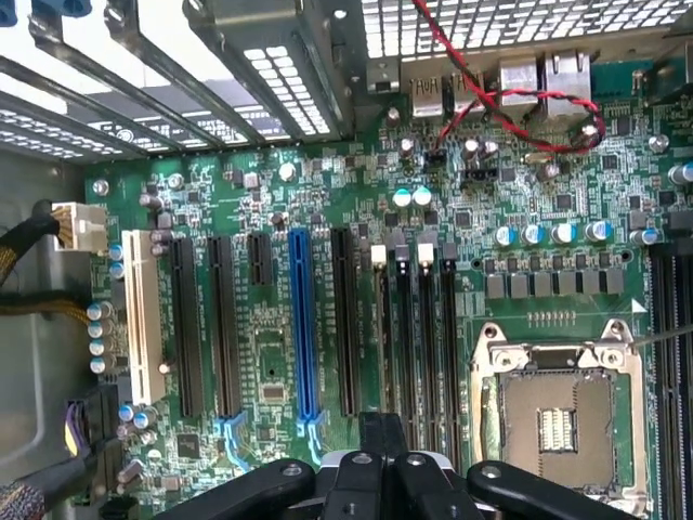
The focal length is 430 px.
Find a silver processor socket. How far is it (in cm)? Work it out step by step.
Location: (552, 416)
Opposite edges: (473, 419), (644, 416)
Span in the image = √((644 − 473)² + (419 − 416)²) = 171 px
True span ≈ 7.7 cm
Distance from the camera = focal length × true span / span in the image = 430 × 7.7 / 171 = 19.4 cm
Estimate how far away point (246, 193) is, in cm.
21.4
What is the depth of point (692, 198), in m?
0.19
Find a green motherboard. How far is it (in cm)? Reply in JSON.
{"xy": [272, 359], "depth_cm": 21.5}
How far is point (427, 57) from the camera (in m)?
0.17
